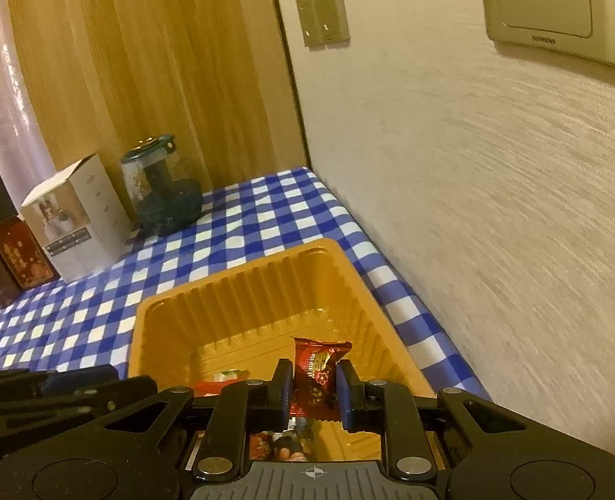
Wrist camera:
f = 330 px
### Give the range difference of the point at (392, 99) relative to the dark red candy packet near (318, 368). Use a full sentence.
From the camera, the point at (392, 99) is more distant than the dark red candy packet near (318, 368) by 141 mm.

### Checking: how far is the orange plastic tray near (223, 285) from my camera right now? Use a full sentence.
The orange plastic tray near (223, 285) sits 331 mm from the camera.

### Which of the two, the point at (467, 21) or the point at (296, 322), is further from the camera? Use a full sentence.
Of the point at (467, 21) and the point at (296, 322), the more remote from the camera is the point at (296, 322).

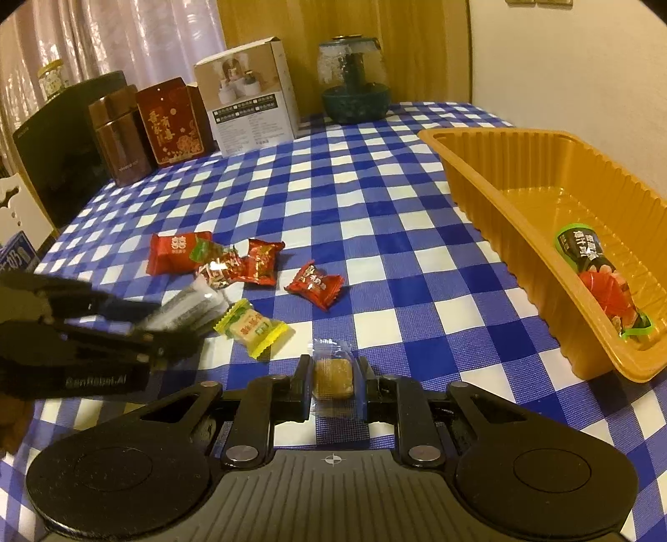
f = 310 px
### Give the range difference of the red printed box near (171, 121) relative to the orange plastic tray near (479, 175). Use a full sentence.
From the camera, the red printed box near (171, 121) is more distant than the orange plastic tray near (479, 175) by 268 mm.

### Checking: how far is the point at (325, 82) from my camera right now? Use a full sentence.
The point at (325, 82) sits 453 mm from the camera.

### Which of the two, the point at (486, 413) or the white carton near (249, 99), is further from the camera? Use a full sentence.
Of the point at (486, 413) and the white carton near (249, 99), the more remote from the camera is the white carton near (249, 99).

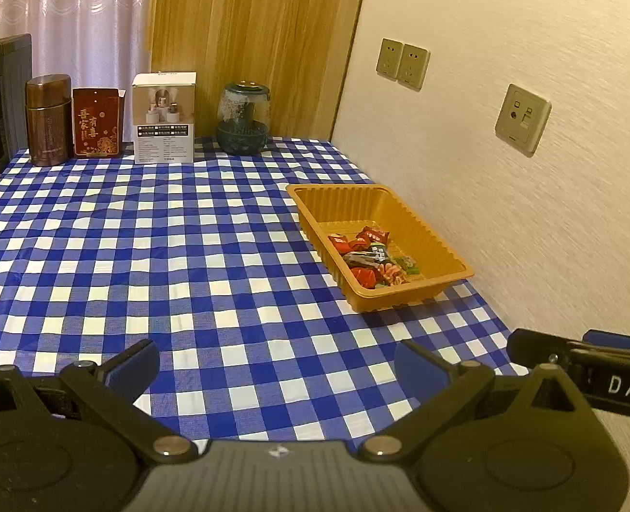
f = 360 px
### Give the range difference of the orange tray near (420, 224) relative to the point at (1, 461). Use a full sentence.
From the camera, the orange tray near (420, 224) is more distant than the point at (1, 461) by 566 mm.

### Checking: how far is the point at (117, 13) from my camera right now? Use a full sentence.
The point at (117, 13) sits 1121 mm from the camera.

### Which of the two, the blue-and-white checked bench near (152, 258) or the point at (393, 17), is further from the camera? Use a full sentence.
Of the blue-and-white checked bench near (152, 258) and the point at (393, 17), the more remote from the camera is the point at (393, 17).

